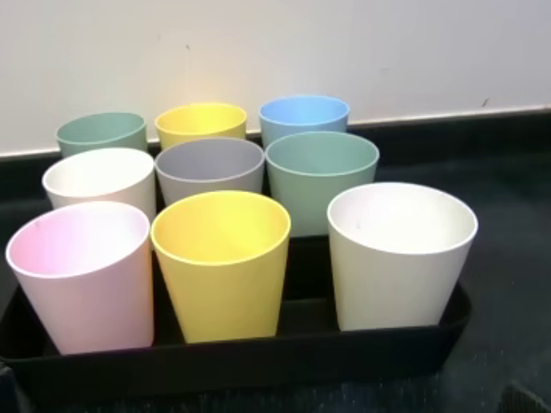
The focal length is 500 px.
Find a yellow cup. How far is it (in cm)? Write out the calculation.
Pixel: (220, 232)
Edges: (218, 192), (230, 337)
Apparent size = sqrt((230 - 218)^2 + (337 - 192)^2) = 145 px
Real size ≈ 9.3 cm
Depth = focal length * real size / apparent size = 500 * 9.3 / 145 = 32.1 cm
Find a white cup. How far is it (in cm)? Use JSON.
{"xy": [403, 226], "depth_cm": 32.8}
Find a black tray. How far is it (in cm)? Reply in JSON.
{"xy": [313, 354], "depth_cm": 28.9}
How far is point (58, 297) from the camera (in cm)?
26.2
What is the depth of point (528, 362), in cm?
30.4
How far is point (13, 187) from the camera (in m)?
0.538
